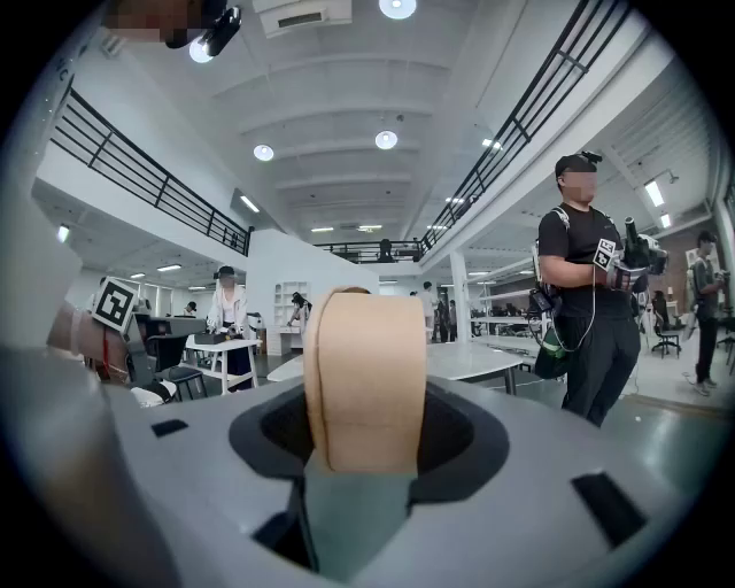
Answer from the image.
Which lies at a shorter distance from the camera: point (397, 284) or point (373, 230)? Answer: point (397, 284)
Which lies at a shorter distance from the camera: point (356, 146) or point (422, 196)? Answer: point (356, 146)
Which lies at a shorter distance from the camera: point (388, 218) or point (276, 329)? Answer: point (276, 329)
